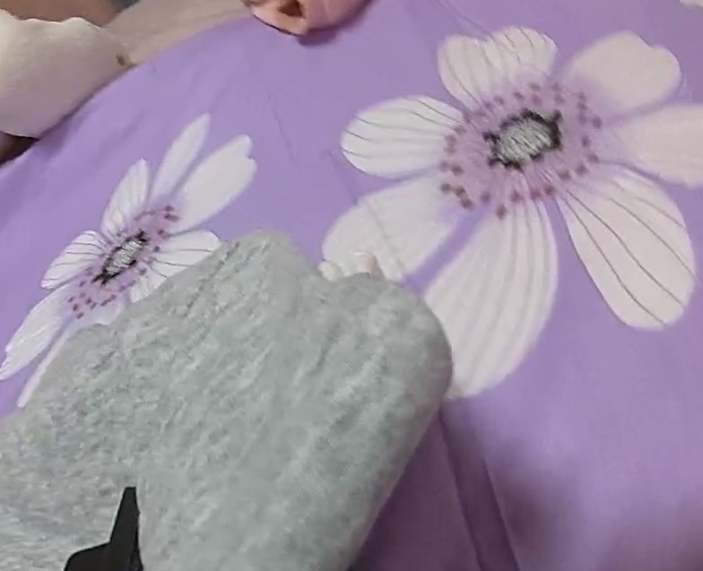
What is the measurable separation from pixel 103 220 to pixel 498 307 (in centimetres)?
37.1

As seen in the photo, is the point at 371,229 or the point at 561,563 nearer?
the point at 561,563

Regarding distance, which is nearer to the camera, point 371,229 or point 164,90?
point 371,229

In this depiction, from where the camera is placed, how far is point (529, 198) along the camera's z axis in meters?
0.237

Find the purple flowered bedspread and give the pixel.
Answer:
(700, 409)

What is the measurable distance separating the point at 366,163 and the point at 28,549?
0.851 feet

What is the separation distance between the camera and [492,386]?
18.3 cm

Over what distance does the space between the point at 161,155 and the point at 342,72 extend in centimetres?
17.6

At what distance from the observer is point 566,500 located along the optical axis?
5.67 inches

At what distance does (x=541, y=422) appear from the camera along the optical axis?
16.6 cm

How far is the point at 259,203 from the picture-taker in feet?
1.121

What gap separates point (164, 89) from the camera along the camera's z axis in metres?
0.486

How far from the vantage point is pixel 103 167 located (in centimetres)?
49.0

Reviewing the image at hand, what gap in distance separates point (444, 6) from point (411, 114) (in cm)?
12.6

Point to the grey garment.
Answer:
(234, 409)

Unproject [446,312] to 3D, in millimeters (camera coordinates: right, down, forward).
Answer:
(38, 10, 216)

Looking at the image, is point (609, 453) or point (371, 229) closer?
point (609, 453)

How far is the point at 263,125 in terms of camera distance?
1.308ft

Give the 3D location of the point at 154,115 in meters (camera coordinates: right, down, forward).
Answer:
(-0.177, -0.167, 0.481)
